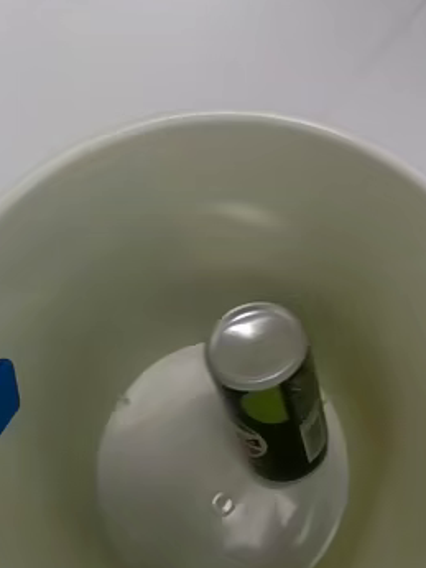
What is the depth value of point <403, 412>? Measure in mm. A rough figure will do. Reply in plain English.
The photo places point <403, 412> at a depth of 300 millimetres.
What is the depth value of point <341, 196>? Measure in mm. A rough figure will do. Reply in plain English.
The photo places point <341, 196> at a depth of 263 millimetres.
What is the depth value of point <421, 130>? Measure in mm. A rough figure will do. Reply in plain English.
The photo places point <421, 130> at a depth of 502 millimetres.
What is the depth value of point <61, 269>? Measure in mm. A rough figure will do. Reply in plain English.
The photo places point <61, 269> at a depth of 276 millimetres.
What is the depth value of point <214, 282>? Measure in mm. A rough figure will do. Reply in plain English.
The photo places point <214, 282> at a depth of 327 millimetres.
